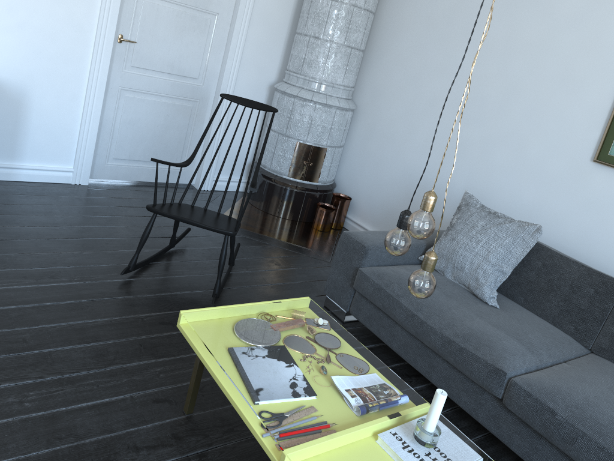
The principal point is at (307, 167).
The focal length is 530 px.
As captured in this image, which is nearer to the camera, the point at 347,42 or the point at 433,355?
the point at 433,355

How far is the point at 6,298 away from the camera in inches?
94.1

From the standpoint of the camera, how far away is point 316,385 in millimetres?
10910

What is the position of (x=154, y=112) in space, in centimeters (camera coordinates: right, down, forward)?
(-122, -44, 423)

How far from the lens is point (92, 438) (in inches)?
69.5

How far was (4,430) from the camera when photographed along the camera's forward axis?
1705 millimetres

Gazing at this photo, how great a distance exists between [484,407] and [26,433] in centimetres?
176

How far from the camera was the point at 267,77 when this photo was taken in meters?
4.67

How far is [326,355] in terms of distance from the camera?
447 inches

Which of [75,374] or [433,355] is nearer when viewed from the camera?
[75,374]

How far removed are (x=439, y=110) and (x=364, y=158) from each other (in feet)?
2.79

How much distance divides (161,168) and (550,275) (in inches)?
120

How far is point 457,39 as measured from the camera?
3882 millimetres

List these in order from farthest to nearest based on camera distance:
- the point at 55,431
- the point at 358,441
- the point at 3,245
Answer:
the point at 358,441 → the point at 3,245 → the point at 55,431

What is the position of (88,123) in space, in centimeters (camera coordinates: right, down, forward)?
(-161, -32, 388)

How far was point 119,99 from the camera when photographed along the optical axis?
13.2 feet

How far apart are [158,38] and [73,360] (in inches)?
104

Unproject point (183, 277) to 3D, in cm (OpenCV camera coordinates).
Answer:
(-70, 62, 301)

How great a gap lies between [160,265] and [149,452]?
1398 millimetres

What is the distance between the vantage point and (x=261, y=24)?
14.7 ft

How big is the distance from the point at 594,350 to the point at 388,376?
33.2 ft

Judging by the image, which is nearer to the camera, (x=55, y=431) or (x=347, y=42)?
(x=55, y=431)

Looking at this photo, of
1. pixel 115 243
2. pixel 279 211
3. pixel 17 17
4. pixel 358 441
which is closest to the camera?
pixel 115 243
